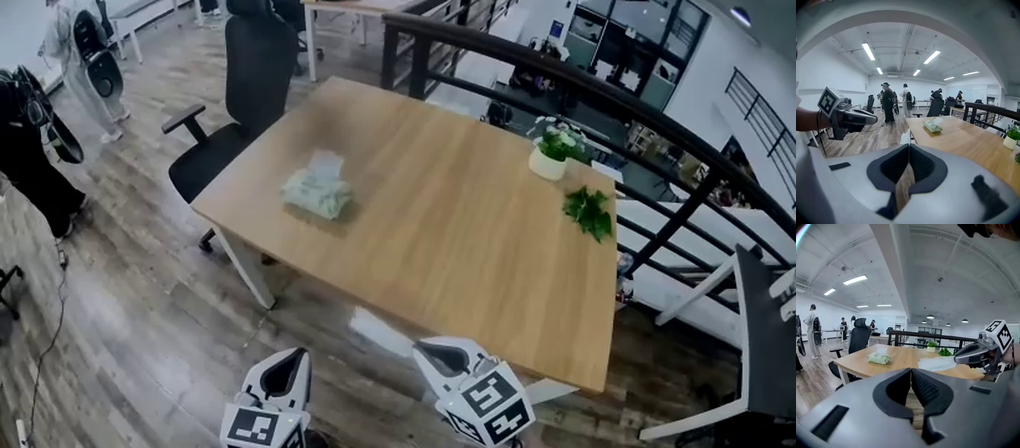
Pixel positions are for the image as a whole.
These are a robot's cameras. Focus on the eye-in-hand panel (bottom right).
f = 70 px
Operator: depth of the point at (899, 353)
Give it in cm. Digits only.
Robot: 77.6
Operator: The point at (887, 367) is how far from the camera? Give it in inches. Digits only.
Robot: 17.5
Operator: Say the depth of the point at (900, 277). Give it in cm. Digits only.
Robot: 116.2
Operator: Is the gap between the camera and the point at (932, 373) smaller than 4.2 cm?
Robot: no
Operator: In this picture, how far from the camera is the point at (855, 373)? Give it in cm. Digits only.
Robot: 32.9
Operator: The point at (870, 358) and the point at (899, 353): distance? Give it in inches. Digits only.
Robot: 14.1
